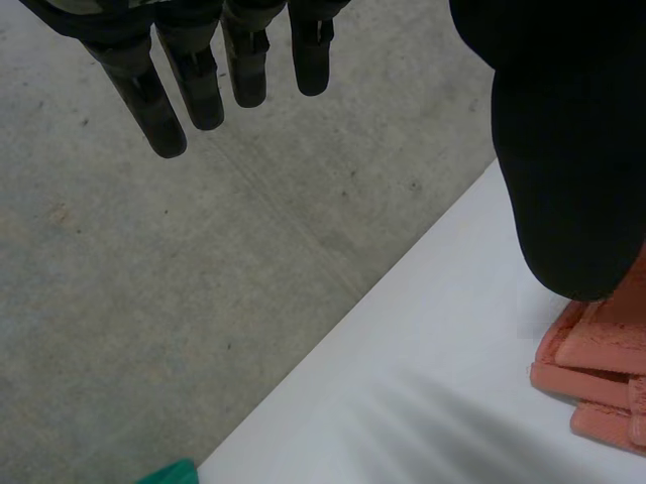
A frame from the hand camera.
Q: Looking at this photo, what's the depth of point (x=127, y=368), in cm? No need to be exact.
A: 58 cm
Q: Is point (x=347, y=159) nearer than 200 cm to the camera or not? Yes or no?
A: yes
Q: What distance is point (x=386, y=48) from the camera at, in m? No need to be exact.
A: 0.71 m
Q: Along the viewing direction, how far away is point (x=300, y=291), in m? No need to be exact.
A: 0.65 m
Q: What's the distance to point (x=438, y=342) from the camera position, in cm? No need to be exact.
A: 39 cm
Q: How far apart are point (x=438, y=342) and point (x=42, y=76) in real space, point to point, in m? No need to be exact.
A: 0.64 m
